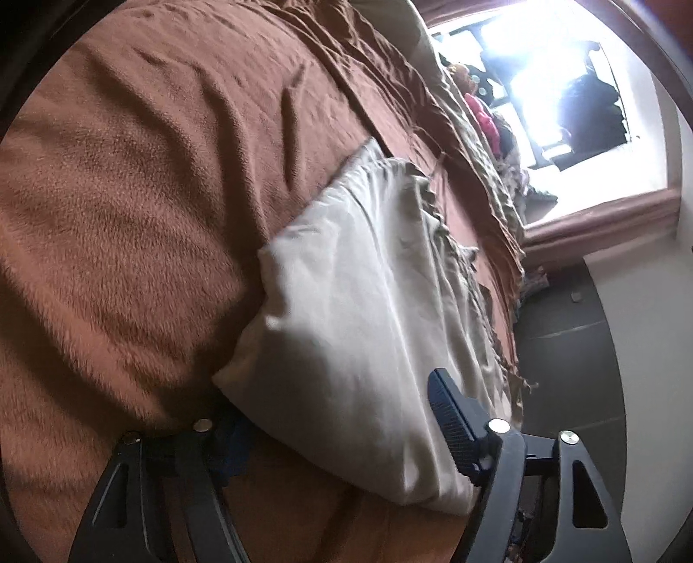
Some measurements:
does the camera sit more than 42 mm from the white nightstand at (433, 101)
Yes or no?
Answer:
Not visible
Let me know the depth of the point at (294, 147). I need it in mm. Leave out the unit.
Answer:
154
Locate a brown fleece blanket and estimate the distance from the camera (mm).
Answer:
(130, 195), 70 mm
